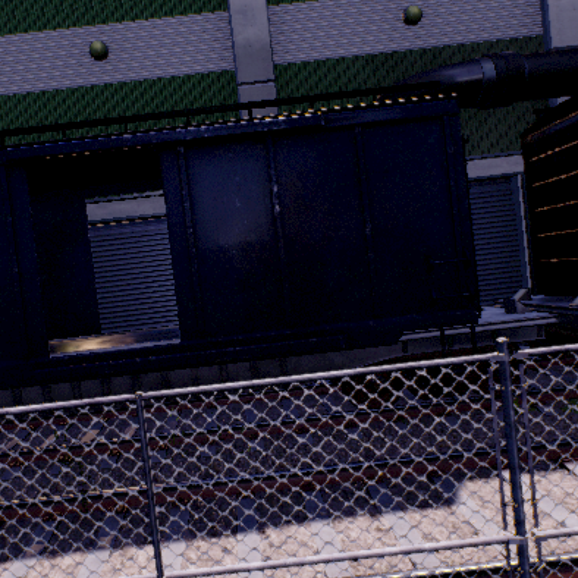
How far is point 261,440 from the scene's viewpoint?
7.26m

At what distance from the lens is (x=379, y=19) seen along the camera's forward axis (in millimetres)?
12503

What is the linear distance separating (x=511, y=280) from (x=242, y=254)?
9077 millimetres

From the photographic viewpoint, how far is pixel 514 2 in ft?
42.5

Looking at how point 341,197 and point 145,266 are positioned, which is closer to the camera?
point 341,197

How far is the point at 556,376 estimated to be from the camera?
386 inches

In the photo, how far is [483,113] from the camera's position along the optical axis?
42.4 ft

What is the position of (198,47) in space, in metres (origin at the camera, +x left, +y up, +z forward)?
(2.38, 6.20, 11.91)

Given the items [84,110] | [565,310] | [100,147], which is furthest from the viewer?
[84,110]

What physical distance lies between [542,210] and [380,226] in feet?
16.0

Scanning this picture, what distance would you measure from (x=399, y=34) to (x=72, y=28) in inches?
331

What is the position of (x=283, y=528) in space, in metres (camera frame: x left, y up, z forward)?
(0.08, -2.49, 4.88)

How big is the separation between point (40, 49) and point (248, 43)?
5340 millimetres

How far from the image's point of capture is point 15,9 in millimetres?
11268

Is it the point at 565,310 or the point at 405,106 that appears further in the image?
the point at 565,310

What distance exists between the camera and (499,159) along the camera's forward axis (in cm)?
1299

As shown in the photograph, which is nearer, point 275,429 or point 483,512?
point 483,512

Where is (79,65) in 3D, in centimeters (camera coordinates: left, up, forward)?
(541, 575, 1152)

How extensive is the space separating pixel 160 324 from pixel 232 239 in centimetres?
596

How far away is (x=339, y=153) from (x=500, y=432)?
4.74 metres

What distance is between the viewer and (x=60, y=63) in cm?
1145

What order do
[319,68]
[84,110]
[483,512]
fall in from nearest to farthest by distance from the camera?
[483,512] → [84,110] → [319,68]

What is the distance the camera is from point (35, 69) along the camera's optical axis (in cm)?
1137
